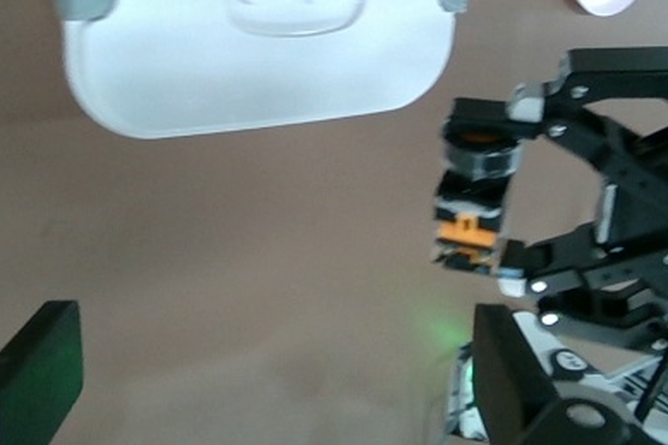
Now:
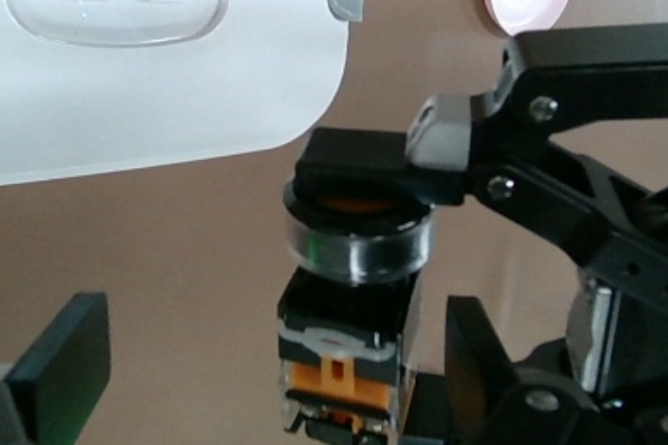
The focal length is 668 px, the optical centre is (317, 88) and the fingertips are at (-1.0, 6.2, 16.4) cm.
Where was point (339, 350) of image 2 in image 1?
[469, 212]
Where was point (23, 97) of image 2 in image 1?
[232, 72]
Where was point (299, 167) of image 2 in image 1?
[450, 121]
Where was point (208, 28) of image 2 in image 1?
[352, 21]
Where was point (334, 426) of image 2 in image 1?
[460, 258]
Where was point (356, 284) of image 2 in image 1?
[479, 179]
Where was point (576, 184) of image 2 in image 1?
[597, 130]
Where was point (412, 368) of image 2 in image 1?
[506, 231]
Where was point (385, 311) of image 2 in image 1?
[494, 193]
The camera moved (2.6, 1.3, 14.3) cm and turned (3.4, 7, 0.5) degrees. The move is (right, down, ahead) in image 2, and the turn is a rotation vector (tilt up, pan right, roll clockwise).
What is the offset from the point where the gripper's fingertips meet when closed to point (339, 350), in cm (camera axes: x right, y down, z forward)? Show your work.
Match in image 1: (469, 212)
Lens distortion: small
Corrected for the turn = (469, 212) rotated by (-3.4, -7, -0.5) degrees = (388, 250)
Shift in y = 250 - 350 = -100 px
Pixels from centre = 250 - 88 = 162 px
Depth = (focal length * move down - pixels from centre * move ahead) / shift = (668 * 1.3 - 162 * 14.3) / (-100) = (868.4 - 2316.6) / (-100) = -1448.2 / (-100) = 14.5 cm
Right of the camera = (x - centre x) * depth / focal length = (339 - 317) * 14.5 / 668 = 0.5 cm
Down from the camera = (y - centre y) * depth / focal length = (350 - 88) * 14.5 / 668 = 5.7 cm
Offset = (right, down, depth) - fingertips = (0.5, 5.7, 14.5) - (-1.0, 6.2, 16.4) = (1.5, -0.5, -1.9) cm
Between the fingers? yes
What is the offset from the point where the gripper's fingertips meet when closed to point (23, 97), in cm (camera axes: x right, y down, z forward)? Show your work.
Match in image 1: (232, 72)
Lens distortion: small
Corrected for the turn = (232, 72) rotated by (-3.4, -7, -0.5) degrees = (147, 113)
Shift in x = 147 - 23 = 124 px
Pixels from centre = 147 - 317 = -170 px
Depth = (focal length * move right - pixels from centre * move ahead) / shift = (668 * 2.6 - (-170) * 14.3) / 124 = (1736.8 - (-2431)) / 124 = 4167.8 / 124 = 33.6 cm
Right of the camera = (x - centre x) * depth / focal length = (23 - 317) * 33.6 / 668 = -14.8 cm
Down from the camera = (y - centre y) * depth / focal length = (97 - 88) * 33.6 / 668 = 0.5 cm
Offset = (right, down, depth) - fingertips = (-14.8, 0.5, 33.6) - (-1.0, 6.2, 16.4) = (-13.8, -5.7, 17.2) cm
Between the fingers? no
